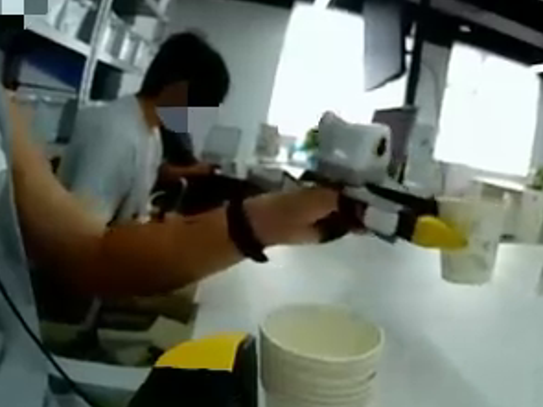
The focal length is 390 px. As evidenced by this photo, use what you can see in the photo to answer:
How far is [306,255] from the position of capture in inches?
30.15

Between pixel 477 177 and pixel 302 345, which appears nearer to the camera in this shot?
pixel 302 345

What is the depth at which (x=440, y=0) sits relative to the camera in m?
3.862

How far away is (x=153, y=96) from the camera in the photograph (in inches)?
42.49

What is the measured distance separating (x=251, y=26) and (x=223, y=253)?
16.656 feet

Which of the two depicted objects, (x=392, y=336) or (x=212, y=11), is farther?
(x=212, y=11)

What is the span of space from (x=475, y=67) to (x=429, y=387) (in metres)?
5.890

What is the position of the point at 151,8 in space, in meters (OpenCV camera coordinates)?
(-1.123, -1.564, 2.920)

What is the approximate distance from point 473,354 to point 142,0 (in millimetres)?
3206

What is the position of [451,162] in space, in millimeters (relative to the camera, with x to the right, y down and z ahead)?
(2598, -578, 5193)

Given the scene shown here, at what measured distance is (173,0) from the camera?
4.881 meters

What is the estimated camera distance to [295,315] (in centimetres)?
23.9

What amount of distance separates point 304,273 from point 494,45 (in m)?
5.796

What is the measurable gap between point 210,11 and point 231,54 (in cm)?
70.2

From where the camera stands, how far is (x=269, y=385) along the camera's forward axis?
0.210 meters

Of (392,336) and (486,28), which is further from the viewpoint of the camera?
(486,28)

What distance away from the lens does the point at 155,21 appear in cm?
399.2

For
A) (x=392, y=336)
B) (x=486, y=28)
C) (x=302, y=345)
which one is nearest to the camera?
(x=302, y=345)

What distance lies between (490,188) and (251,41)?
3710 mm

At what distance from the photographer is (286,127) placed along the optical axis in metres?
5.110

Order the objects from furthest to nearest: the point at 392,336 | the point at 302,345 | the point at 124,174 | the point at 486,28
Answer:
the point at 486,28 → the point at 124,174 → the point at 392,336 → the point at 302,345

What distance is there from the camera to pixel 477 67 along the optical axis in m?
4.988

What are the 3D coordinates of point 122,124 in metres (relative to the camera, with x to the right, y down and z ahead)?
(-0.421, -0.199, 1.004)
